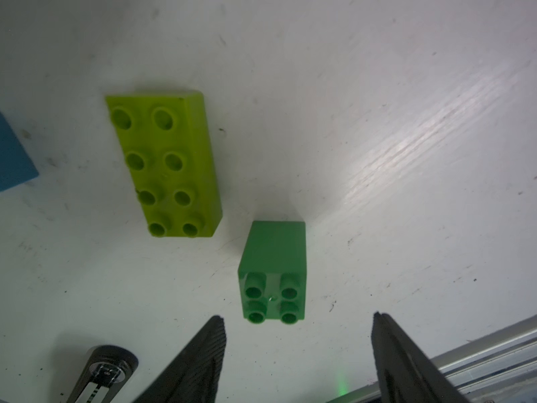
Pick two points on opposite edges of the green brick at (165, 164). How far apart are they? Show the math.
Actual size ≈ 6.1 cm
Endpoints: (154, 95), (177, 236)
Size in the image = √((177 − 154)² + (236 − 95)²) = 143 px
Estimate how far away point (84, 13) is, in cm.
9.0
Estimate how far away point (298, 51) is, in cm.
9.6
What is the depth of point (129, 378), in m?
0.198
